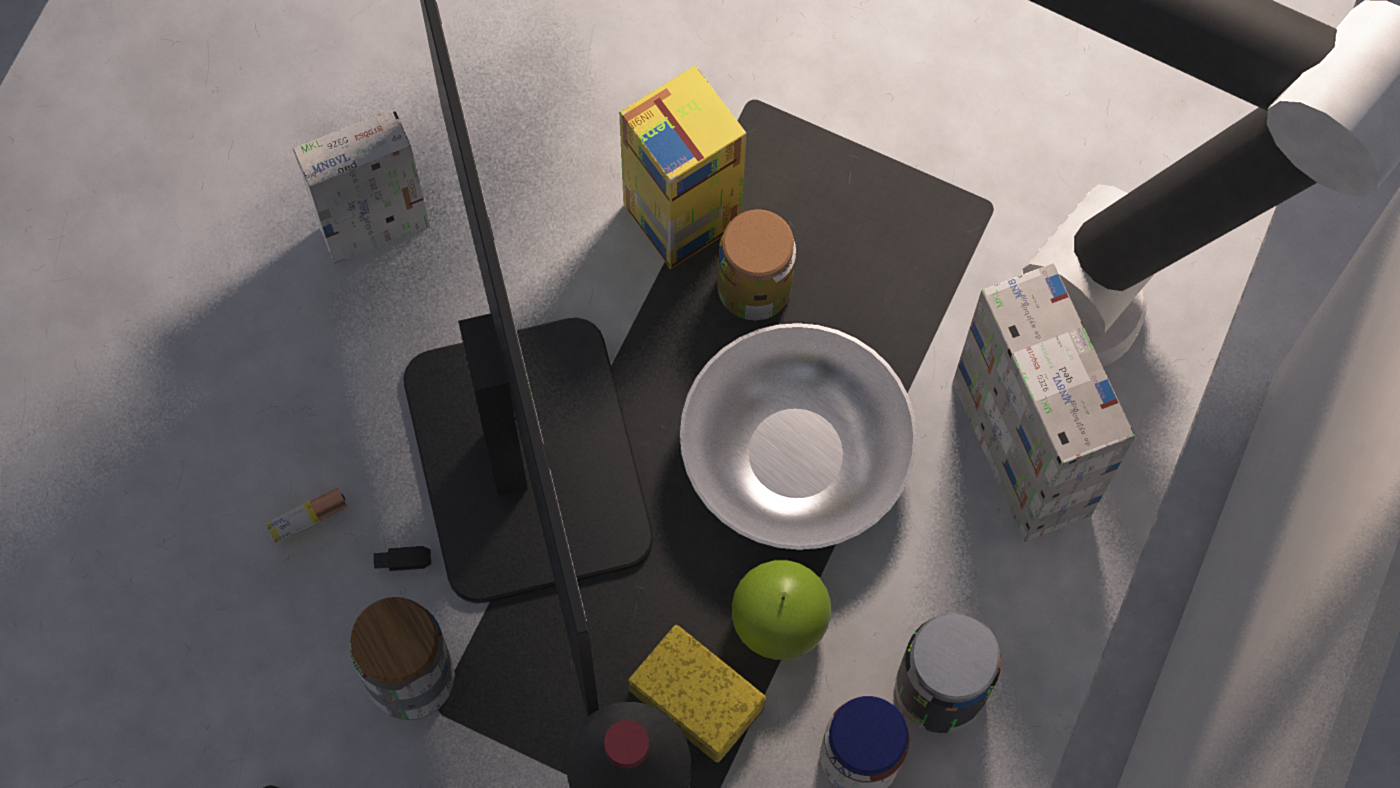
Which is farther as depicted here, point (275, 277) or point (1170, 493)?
point (1170, 493)

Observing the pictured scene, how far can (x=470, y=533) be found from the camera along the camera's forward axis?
2.134 metres

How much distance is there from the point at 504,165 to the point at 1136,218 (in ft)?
1.919

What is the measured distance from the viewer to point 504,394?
191.2 cm

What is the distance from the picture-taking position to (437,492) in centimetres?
214.5

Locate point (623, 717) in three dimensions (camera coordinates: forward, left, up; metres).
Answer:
(1.828, 0.053, -0.224)

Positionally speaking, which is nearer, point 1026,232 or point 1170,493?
point 1026,232

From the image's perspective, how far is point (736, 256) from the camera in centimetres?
211.1

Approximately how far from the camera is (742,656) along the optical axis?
2114mm

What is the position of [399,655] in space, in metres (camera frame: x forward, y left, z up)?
(1.971, 0.225, -0.196)

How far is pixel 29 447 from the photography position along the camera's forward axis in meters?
2.164

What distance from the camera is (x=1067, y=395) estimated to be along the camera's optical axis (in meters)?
1.958

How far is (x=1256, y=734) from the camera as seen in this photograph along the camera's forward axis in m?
2.049

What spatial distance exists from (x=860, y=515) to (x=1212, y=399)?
1.168 m

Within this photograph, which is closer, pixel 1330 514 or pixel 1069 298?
pixel 1069 298

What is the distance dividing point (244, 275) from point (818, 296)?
48.3 cm

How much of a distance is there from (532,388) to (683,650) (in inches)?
10.29

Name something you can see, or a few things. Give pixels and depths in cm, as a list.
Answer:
- sponge [697,693]: 206.3 cm
